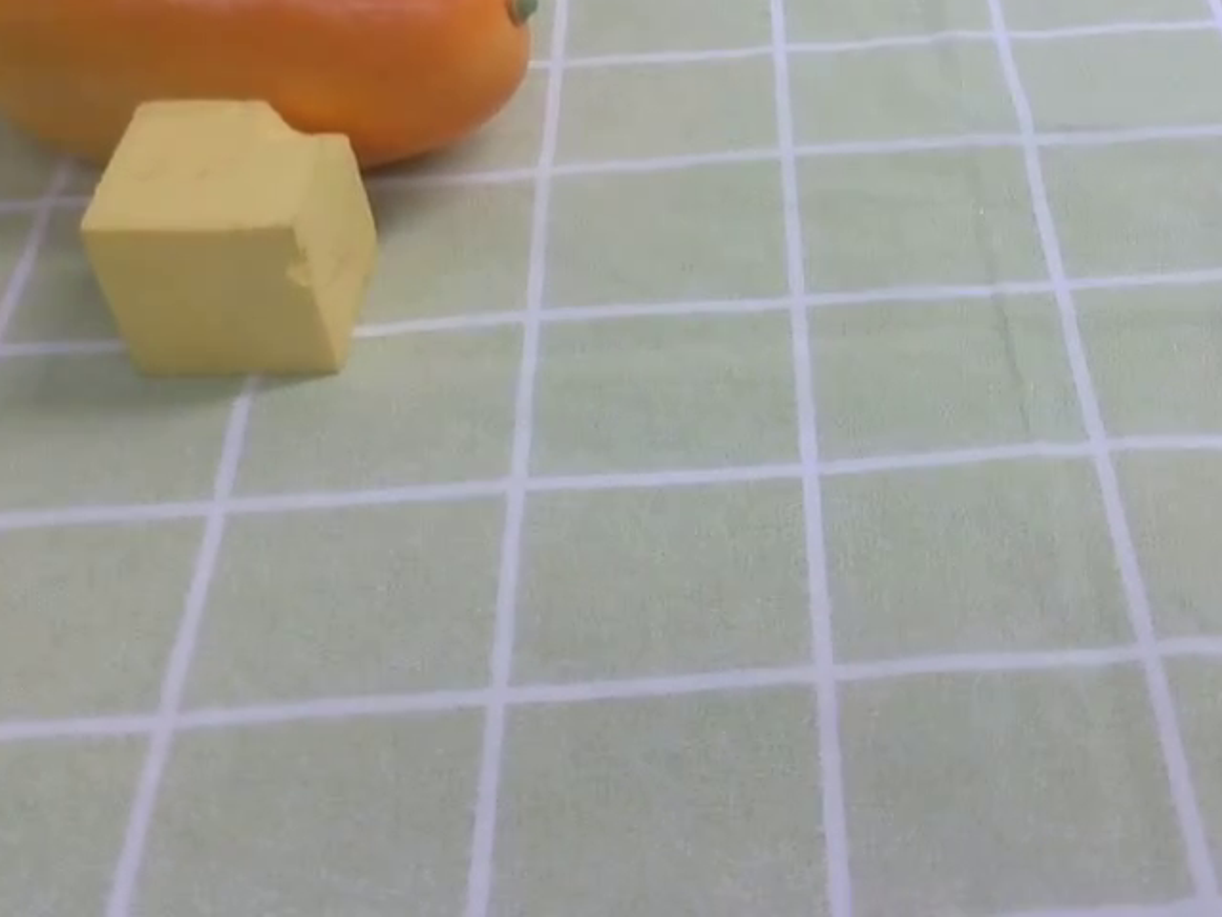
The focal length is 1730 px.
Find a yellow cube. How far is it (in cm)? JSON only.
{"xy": [231, 245], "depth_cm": 29.5}
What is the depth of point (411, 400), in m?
0.311
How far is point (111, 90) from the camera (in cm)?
32.6
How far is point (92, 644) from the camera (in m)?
0.277
